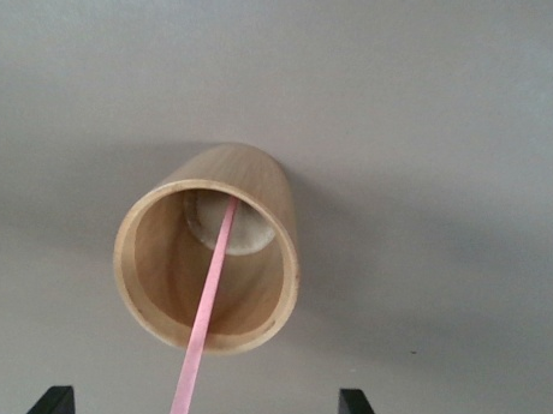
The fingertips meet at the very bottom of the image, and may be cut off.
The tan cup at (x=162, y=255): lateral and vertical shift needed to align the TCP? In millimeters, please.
Move 33 mm left and 36 mm up.

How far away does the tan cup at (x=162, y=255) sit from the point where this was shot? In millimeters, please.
Close to 260 mm.

